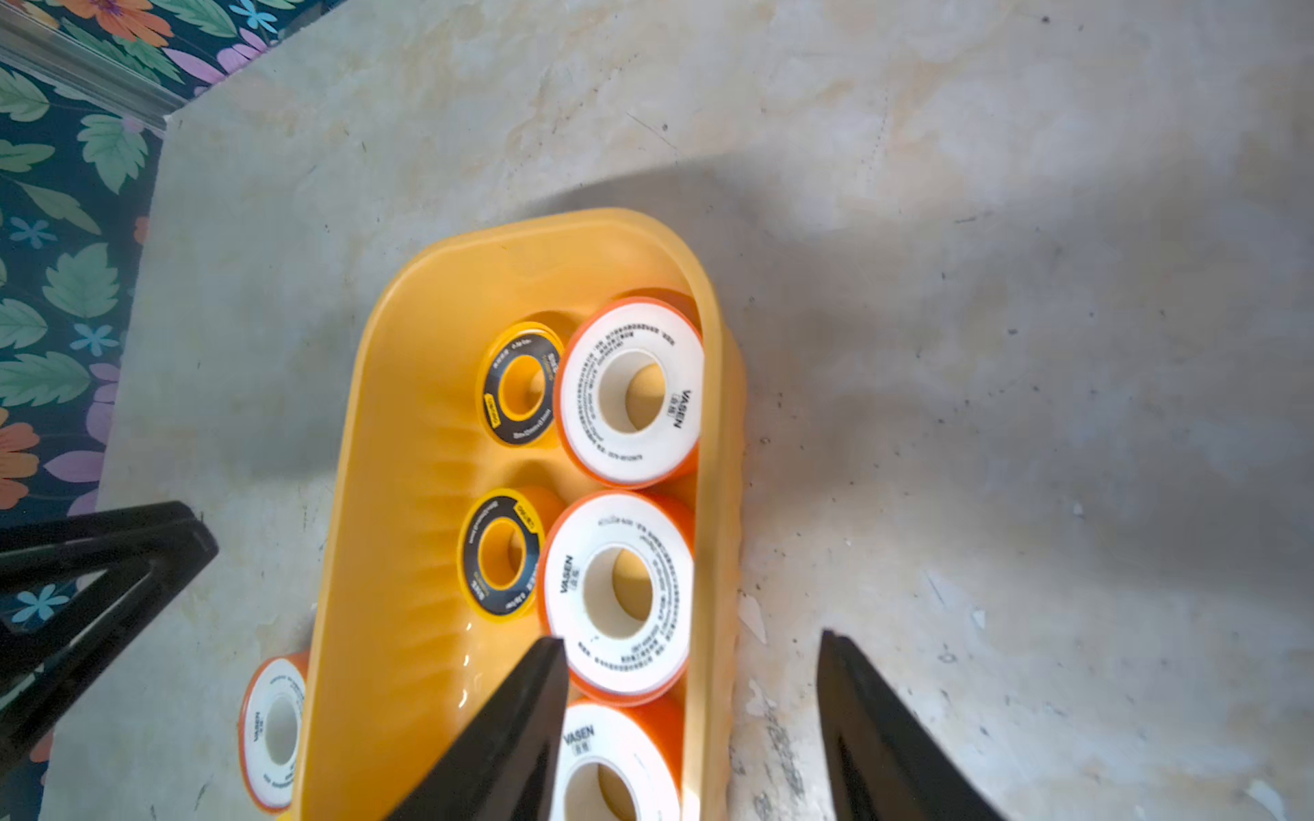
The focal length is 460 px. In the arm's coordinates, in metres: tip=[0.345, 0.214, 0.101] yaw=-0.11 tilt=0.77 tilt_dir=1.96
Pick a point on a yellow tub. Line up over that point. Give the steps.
Yellow tub: pixel (413, 662)
Going straight down, the gripper lands at: (721, 630)
Offset right in the picture ~ -0.151 m
Offset up in the picture ~ -0.035 m
Picture right, in the arm's axes = (cos(yaw), sin(yaw)) = (cos(-0.11), sin(-0.11)) = (0.994, -0.110)
Picture up, in the arm's axes = (-sin(yaw), cos(yaw)) = (0.110, 0.994)
Move = offset right * picture right + offset up * picture up = -0.151 * (0.994, -0.110) + (-0.035) * (0.110, 0.994) = (-0.154, -0.018) m
Target = tip + move = (0.345, 0.214) + (-0.154, -0.018) = (0.191, 0.196) m
Length of the move = sqrt((-0.154)**2 + (-0.018)**2) = 0.155 m
Lined up already (within 0.02 m)? 0.155 >= 0.02, so no
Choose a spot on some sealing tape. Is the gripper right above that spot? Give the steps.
Sealing tape: pixel (636, 334)
Going straight down, the gripper lands at: (721, 630)
Offset right in the picture ~ -0.044 m
Offset up in the picture ~ 0.091 m
Picture right, in the arm's axes = (cos(yaw), sin(yaw)) = (cos(-0.11), sin(-0.11)) = (0.994, -0.110)
Picture up, in the arm's axes = (-sin(yaw), cos(yaw)) = (0.110, 0.994)
Move = offset right * picture right + offset up * picture up = -0.044 * (0.994, -0.110) + 0.091 * (0.110, 0.994) = (-0.034, 0.095) m
Target = tip + move = (0.345, 0.214) + (-0.034, 0.095) = (0.311, 0.309) m
Length of the move = sqrt((-0.034)**2 + 0.095**2) = 0.101 m
Lined up (within 0.02 m)? 0.101 >= 0.02, so no
